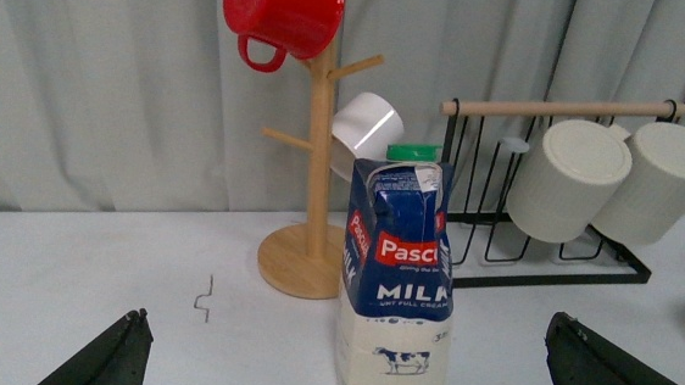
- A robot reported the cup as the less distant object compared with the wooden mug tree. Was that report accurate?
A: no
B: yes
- B: yes
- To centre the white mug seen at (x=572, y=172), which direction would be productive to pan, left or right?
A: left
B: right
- B: right
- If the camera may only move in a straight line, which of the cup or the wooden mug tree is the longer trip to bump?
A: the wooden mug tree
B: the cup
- A: the wooden mug tree
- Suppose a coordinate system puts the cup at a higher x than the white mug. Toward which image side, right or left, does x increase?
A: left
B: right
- A: left
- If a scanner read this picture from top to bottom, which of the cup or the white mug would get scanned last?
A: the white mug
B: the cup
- A: the white mug
